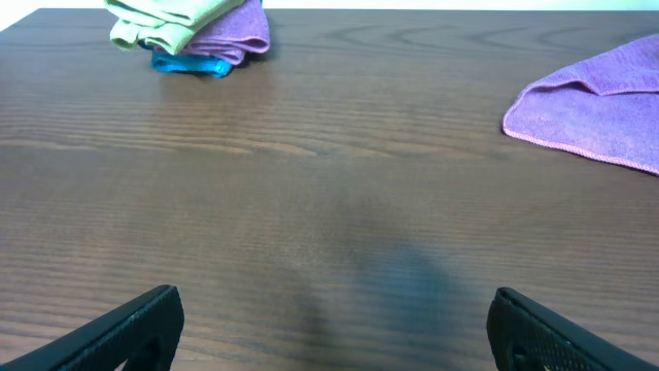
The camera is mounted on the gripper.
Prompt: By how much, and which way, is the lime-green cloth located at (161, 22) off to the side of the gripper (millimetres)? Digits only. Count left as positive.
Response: 174

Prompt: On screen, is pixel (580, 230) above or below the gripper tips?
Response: above

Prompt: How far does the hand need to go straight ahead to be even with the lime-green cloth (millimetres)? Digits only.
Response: 304

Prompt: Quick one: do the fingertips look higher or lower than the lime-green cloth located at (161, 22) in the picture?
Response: lower

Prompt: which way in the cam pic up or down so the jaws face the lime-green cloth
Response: up

